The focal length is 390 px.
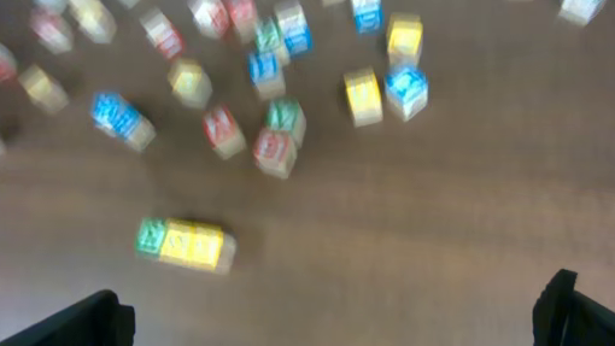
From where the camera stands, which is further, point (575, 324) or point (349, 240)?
point (349, 240)

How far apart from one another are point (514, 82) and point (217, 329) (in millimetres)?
377

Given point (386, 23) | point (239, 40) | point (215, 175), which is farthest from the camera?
point (239, 40)

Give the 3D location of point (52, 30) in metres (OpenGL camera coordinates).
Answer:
(-0.366, 0.205, -0.563)

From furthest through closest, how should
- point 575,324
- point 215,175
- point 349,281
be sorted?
1. point 215,175
2. point 349,281
3. point 575,324

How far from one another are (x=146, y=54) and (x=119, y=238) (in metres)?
0.253

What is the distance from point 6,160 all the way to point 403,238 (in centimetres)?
51.0

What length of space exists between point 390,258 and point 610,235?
182 millimetres

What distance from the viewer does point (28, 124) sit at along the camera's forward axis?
52.9 centimetres

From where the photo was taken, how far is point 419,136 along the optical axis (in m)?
0.391

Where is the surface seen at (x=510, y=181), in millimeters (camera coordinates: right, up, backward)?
(186, -8, -353)

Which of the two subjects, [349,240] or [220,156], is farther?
[220,156]

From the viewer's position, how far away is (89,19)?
1.793 ft

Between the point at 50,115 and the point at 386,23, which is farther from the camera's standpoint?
the point at 50,115

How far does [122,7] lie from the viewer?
583mm

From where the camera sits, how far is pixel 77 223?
44.7 centimetres

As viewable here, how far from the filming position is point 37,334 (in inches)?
2.65

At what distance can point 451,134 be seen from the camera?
38.4 centimetres

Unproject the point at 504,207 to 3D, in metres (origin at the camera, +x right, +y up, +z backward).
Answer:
(0.177, -0.031, -0.346)

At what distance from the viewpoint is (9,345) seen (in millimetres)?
64

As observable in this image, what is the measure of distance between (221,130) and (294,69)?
11.9 cm

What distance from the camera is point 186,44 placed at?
0.521 meters

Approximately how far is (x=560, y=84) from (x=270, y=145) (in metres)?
0.292
